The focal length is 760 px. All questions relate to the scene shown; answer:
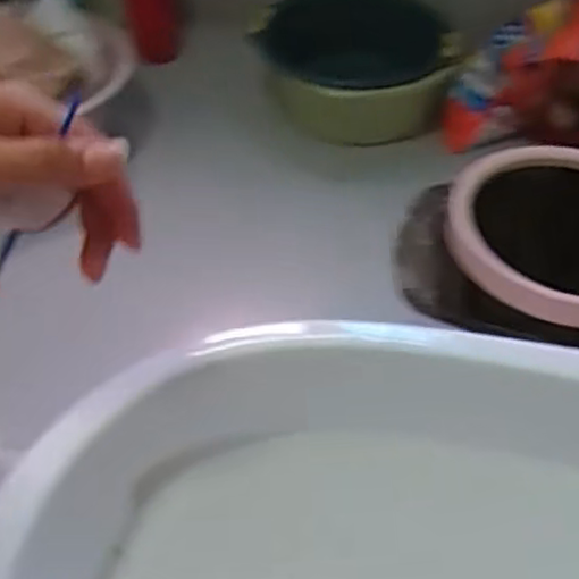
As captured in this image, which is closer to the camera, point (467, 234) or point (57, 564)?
point (57, 564)

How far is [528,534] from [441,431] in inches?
3.75

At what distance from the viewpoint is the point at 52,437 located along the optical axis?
463 mm

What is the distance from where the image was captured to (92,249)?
379mm

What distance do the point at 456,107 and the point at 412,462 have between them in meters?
0.94

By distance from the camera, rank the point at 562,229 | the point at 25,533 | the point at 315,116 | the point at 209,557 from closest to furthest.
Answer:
1. the point at 25,533
2. the point at 209,557
3. the point at 562,229
4. the point at 315,116

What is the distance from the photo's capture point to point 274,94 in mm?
1425

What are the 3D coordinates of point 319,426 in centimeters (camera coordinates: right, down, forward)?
(2.1, 9.3, 52.5)

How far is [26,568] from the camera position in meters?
0.47

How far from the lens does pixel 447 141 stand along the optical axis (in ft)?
4.53

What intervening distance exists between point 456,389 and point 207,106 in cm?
110.6

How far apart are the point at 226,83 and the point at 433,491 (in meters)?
1.09

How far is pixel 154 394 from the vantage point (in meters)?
0.48

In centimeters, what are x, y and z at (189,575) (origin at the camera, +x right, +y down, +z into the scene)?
(-6.3, 18.5, 51.2)

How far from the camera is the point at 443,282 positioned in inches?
33.25

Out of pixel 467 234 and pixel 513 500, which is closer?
pixel 513 500

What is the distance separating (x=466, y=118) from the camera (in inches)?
52.76

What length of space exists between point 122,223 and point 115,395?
14.1 centimetres

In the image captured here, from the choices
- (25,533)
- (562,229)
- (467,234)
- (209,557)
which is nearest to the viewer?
(25,533)

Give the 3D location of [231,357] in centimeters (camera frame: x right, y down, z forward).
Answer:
(-3.6, 4.2, 49.1)

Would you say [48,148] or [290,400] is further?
[290,400]

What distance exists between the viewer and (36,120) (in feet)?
1.12

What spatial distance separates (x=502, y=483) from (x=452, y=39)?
103.4cm
